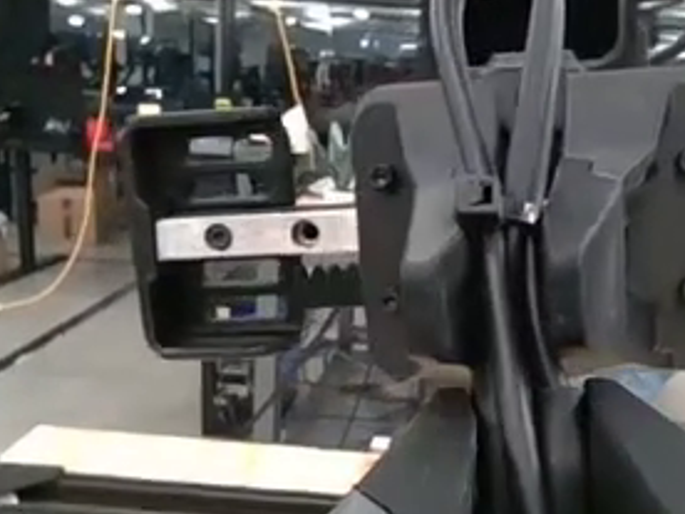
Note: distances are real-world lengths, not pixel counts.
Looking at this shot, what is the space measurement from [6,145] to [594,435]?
15.235ft

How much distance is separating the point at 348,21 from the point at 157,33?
39.52 inches

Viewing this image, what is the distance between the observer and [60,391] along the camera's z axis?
3.072 meters

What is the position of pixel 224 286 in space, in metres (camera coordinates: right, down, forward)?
(-0.027, 0.007, 0.192)

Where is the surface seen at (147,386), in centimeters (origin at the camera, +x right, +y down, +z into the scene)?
(-72.3, 49.0, 313.7)

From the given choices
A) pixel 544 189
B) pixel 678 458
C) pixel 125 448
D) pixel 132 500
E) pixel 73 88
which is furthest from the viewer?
pixel 73 88

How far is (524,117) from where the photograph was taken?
0.102 metres

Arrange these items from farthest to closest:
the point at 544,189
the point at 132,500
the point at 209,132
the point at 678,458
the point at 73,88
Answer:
1. the point at 73,88
2. the point at 132,500
3. the point at 209,132
4. the point at 544,189
5. the point at 678,458

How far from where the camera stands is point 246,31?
4.392 meters

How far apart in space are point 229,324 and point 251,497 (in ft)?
1.620

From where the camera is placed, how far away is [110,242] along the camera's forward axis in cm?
497.3

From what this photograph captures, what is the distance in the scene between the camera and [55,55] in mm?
4315

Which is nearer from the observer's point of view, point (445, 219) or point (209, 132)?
point (445, 219)

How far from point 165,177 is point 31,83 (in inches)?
175.74

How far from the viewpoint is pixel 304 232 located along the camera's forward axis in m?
0.179

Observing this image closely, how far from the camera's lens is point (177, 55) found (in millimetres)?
4416

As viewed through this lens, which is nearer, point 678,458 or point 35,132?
point 678,458

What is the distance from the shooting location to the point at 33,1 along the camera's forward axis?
175.03 inches

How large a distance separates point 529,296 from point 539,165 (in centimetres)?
1.7

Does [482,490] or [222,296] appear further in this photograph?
[222,296]

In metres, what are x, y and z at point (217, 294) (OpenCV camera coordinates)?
(-0.028, 0.009, 0.193)

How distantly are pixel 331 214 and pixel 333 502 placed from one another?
51.8 centimetres

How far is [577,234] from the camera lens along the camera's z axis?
101mm
